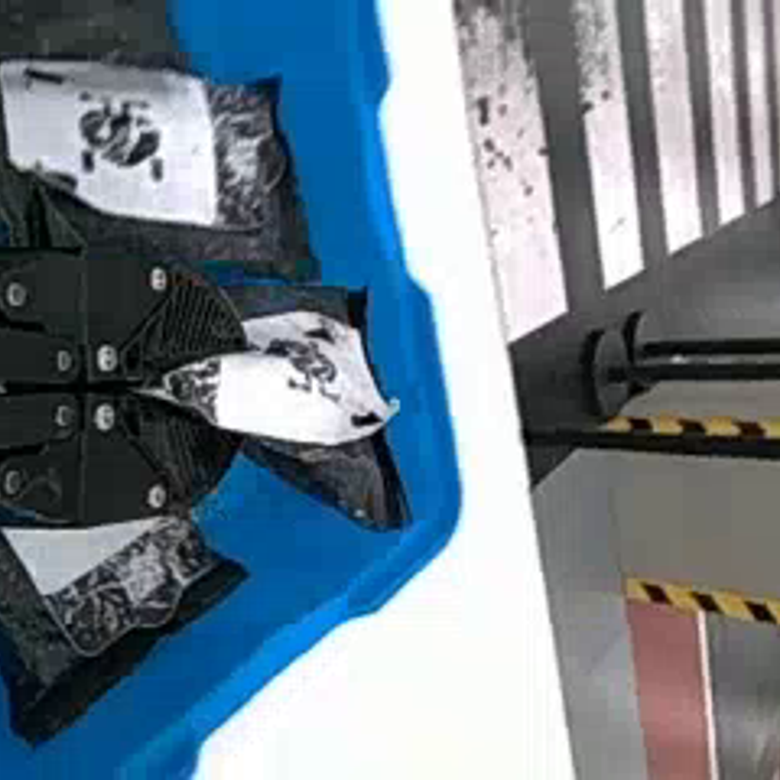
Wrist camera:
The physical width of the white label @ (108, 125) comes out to 6.6 centimeters.
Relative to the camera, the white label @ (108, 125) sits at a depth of 22.9 centimeters.
